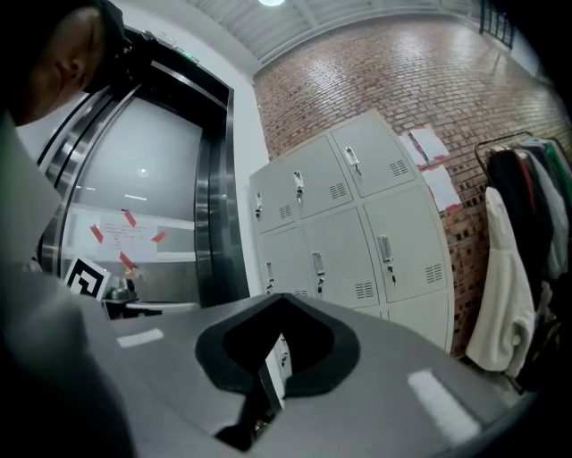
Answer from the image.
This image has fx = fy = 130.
> Assess if point 287,128 is at a larger distance from the camera than the dark metal doorway near 193,197. Return a boolean.
True
> How far into the scene is the lockers near 357,224, counting from the camera? Answer in a sentence.
The distance from the camera to the lockers near 357,224 is 0.524 m.
> Along the viewing direction, how far away is point 365,175? Tell me briefly.
Looking through the camera, point 365,175 is about 0.526 m away.
> How far off is point 270,196 from whoever took this picture? Tell me briefly.
The distance between the lens and point 270,196 is 0.796 m.
> Can you tell how far point 314,235 is from the camera? Tell me briefly.
The photo places point 314,235 at a depth of 0.622 m.
> How far from the camera would you say point 296,174 is? Tell me briefly.
Point 296,174 sits 0.718 m from the camera.
> Point 207,228 closer than 0.5 m to the lens? Return a boolean.
False
> Check whether the distance from the camera to point 248,274 is below 0.31 m. Return a boolean.
False
